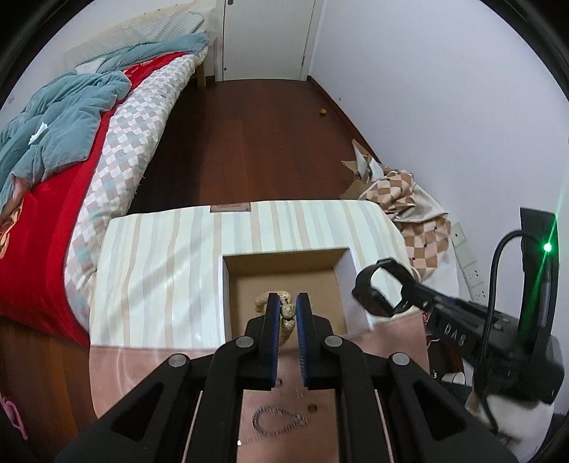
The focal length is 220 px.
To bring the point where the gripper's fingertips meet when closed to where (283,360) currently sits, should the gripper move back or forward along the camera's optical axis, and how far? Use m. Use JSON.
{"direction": "forward", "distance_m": 0.146}

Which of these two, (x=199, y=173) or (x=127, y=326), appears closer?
(x=127, y=326)

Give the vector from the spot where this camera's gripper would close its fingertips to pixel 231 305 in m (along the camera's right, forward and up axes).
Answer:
(-0.080, 0.171, -0.056)

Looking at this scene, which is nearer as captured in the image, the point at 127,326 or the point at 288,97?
the point at 127,326

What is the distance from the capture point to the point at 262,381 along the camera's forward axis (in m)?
0.061

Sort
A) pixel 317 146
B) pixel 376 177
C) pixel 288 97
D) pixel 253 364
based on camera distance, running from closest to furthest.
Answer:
pixel 253 364 → pixel 376 177 → pixel 317 146 → pixel 288 97

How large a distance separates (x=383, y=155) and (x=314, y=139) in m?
0.447

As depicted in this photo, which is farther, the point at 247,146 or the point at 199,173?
the point at 247,146

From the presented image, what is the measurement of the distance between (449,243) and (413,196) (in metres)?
0.230

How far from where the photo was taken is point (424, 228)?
0.708m

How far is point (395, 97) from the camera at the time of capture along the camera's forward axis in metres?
0.856

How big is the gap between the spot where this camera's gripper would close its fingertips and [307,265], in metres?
0.199

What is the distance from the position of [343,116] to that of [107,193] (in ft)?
5.189

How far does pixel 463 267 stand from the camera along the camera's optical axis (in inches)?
25.88

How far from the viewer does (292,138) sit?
125.5cm

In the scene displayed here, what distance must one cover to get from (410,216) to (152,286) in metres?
0.828

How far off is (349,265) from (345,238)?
9.8 centimetres

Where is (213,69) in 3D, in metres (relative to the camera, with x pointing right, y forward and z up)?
(-0.705, 1.543, 1.671)

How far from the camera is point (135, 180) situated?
0.435 m

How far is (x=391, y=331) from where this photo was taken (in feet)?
1.026

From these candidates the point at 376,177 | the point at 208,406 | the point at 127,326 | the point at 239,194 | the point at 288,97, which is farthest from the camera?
the point at 288,97

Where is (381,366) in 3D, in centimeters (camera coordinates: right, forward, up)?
(3.4, 6.3, -4.4)

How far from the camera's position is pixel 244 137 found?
3.952ft

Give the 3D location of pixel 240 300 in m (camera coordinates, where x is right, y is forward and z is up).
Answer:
(-0.068, 0.307, -0.084)

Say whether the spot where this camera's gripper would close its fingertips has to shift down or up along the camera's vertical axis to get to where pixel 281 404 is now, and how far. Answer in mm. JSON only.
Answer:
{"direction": "down", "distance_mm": 190}

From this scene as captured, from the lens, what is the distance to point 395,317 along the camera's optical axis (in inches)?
12.77

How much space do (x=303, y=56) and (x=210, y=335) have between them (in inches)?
93.72
